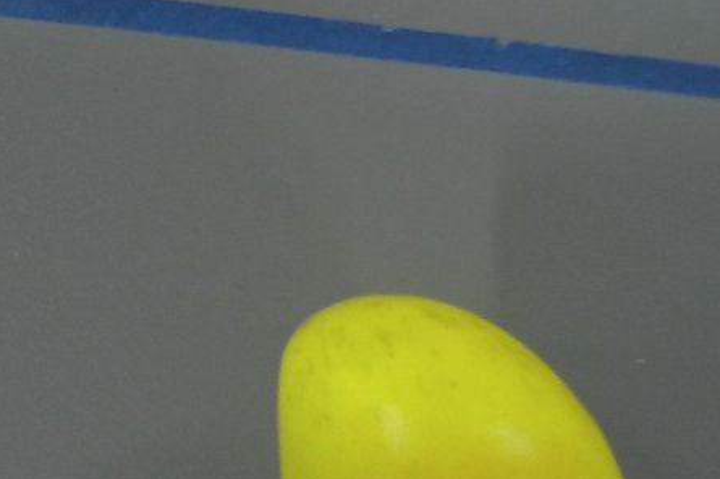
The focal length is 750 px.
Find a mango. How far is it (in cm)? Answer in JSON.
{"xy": [447, 470], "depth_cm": 14.2}
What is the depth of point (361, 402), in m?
0.152
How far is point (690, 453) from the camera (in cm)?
22.4
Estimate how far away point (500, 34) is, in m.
0.218
